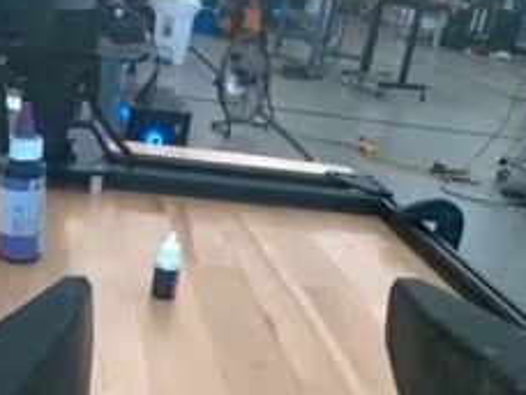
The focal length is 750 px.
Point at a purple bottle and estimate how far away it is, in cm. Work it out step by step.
Pixel: (24, 172)
Opposite edges: (21, 107), (21, 262)
Size in the image = 262 - 107 = 155 px
Real size ~ 11.7 cm
Depth = focal length * real size / size in the image = 750 * 11.7 / 155 = 56.6 cm
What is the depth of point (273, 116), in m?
4.25
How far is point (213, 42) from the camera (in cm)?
476.1
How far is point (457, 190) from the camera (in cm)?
421.5
